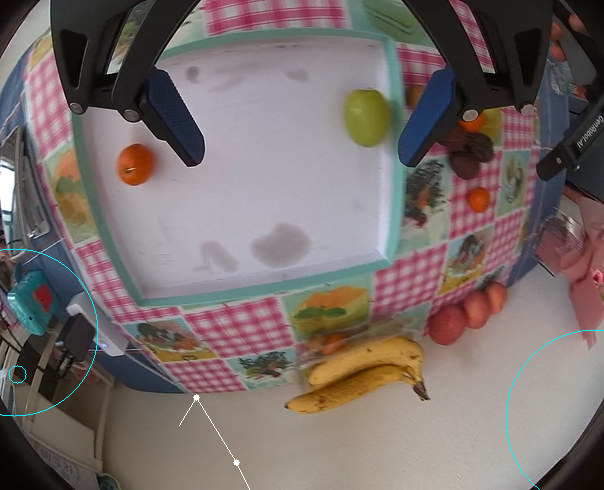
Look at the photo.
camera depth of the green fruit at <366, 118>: 16 centimetres
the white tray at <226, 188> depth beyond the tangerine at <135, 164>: 5 centimetres
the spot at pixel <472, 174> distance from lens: 21 centimetres
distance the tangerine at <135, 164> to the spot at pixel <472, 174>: 33 centimetres
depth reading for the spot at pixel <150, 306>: 20 centimetres
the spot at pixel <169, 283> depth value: 22 centimetres
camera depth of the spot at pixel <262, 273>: 24 centimetres
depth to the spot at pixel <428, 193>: 24 centimetres
